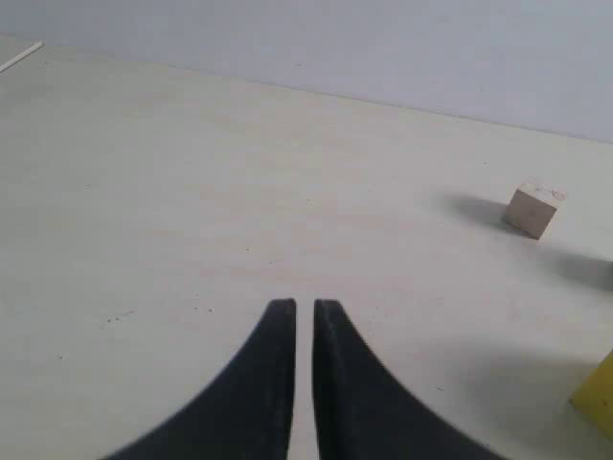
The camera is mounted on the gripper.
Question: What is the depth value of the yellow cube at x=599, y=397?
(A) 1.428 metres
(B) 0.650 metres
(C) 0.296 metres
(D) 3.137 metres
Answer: (C)

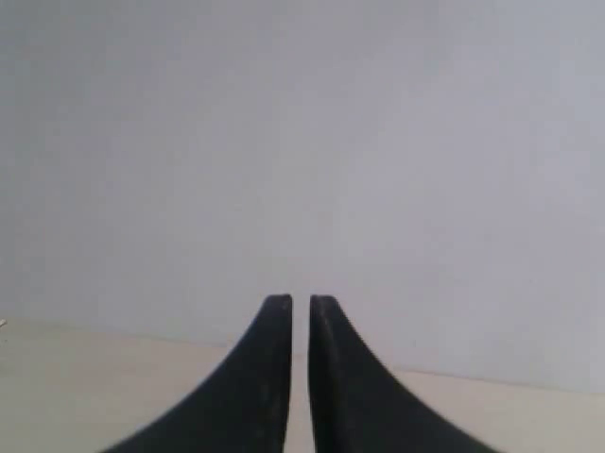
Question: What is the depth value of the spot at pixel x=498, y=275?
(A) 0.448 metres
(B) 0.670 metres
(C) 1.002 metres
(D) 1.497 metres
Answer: (B)

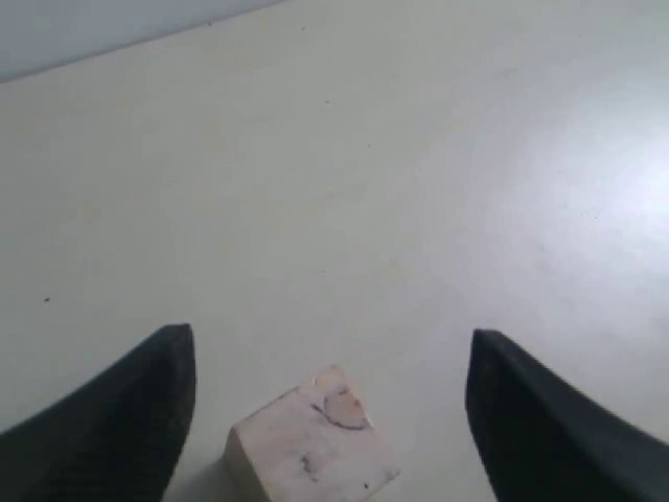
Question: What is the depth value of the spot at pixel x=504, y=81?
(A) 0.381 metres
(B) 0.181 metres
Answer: (A)

